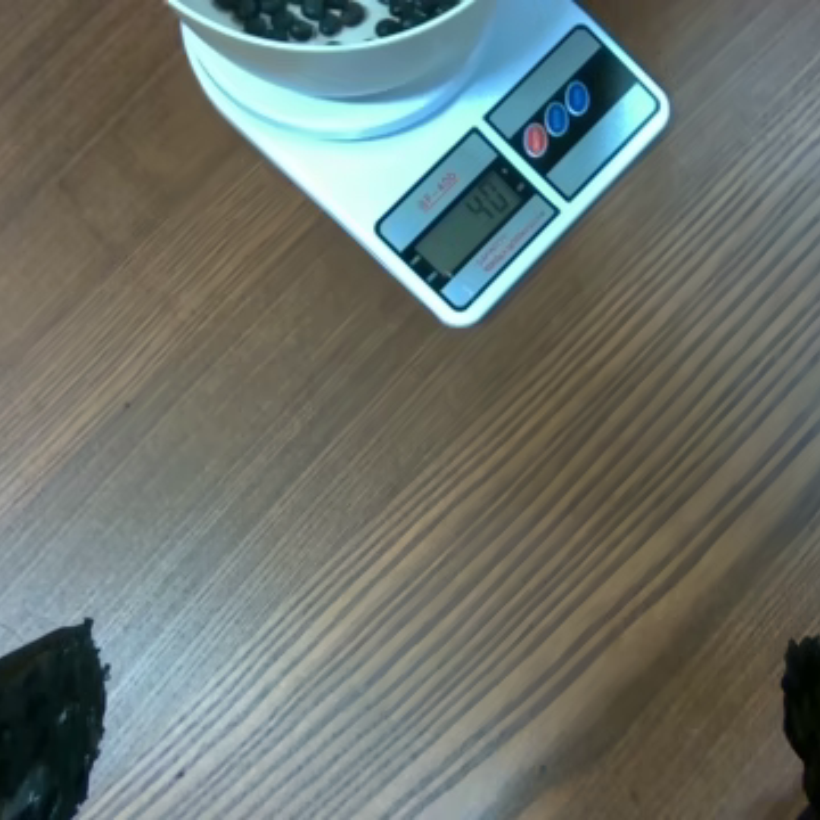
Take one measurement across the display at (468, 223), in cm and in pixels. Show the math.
Real size ≈ 4.9 cm
Endpoints: (431, 262), (508, 184)
Apparent size = sqrt((508 - 431)^2 + (262 - 184)^2) = 110 px
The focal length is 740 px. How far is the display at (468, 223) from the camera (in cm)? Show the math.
Depth = focal length * real size / apparent size = 740 * 4.9 / 110 = 33.0 cm
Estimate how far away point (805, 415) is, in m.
0.341
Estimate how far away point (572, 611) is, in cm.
33.0
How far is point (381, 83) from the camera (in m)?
0.284
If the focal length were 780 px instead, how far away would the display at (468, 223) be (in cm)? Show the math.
Depth = focal length * real size / apparent size = 780 * 4.9 / 110 = 34.7 cm
